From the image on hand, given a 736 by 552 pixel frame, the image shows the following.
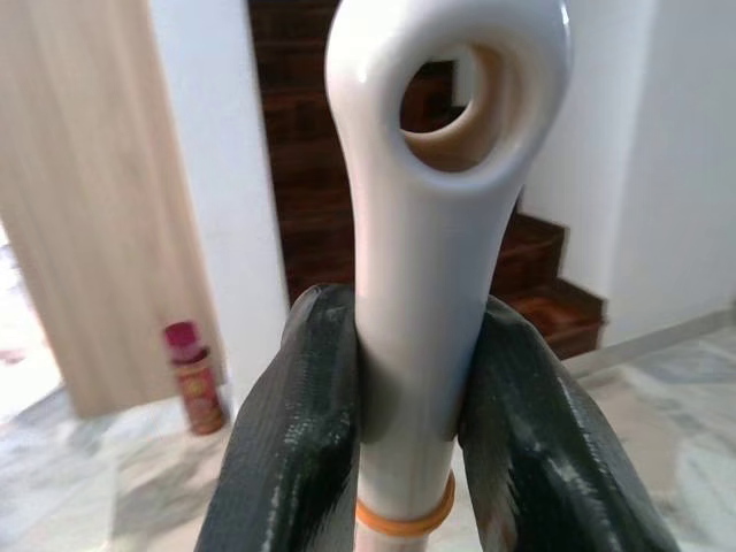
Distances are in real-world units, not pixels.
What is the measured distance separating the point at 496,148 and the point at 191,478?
117.6cm

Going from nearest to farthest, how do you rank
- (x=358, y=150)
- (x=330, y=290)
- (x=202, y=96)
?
1. (x=358, y=150)
2. (x=330, y=290)
3. (x=202, y=96)

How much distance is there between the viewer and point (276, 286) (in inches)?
35.07

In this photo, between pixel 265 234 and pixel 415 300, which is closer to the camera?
pixel 415 300

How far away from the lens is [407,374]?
73mm

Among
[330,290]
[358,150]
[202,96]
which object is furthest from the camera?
[202,96]

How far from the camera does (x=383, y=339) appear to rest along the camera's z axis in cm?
7.0

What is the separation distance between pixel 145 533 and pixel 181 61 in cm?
89.1

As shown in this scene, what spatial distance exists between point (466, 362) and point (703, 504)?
114.3cm

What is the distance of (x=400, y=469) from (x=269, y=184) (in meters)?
0.798

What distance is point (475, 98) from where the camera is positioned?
0.064 m

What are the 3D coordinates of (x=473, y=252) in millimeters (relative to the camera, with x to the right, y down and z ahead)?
(14, -3, 63)

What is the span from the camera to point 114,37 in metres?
0.983

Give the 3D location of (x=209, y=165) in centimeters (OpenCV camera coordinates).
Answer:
(-28.2, -18.8, 80.2)

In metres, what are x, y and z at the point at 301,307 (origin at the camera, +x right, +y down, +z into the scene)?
(-0.012, 0.006, 0.079)

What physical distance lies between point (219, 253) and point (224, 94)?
27.3 cm

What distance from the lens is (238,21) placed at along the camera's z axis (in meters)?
0.773

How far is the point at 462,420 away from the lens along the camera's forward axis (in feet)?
0.251

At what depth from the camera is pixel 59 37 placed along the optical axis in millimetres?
949

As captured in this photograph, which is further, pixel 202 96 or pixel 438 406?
pixel 202 96

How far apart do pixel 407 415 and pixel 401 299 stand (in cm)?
2.3

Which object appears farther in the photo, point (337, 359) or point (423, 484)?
point (423, 484)

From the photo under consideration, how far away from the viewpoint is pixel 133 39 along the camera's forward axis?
39.28 inches
